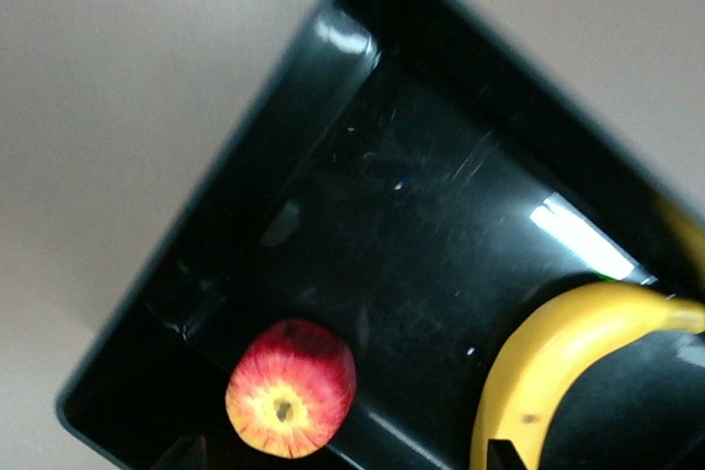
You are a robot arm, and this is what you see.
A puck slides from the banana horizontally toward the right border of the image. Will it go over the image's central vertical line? No.
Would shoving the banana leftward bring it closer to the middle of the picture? Yes.
